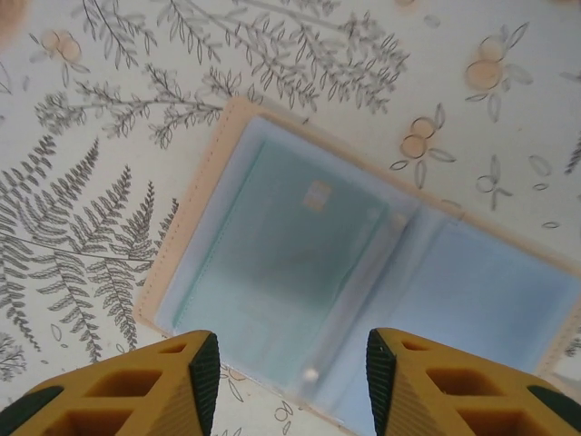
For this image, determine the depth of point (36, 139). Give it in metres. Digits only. 0.159
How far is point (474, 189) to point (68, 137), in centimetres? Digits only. 17.4
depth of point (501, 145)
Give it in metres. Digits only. 0.138
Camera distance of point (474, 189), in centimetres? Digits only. 14.1
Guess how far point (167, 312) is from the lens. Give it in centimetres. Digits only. 15.9
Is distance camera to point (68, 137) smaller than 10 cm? no
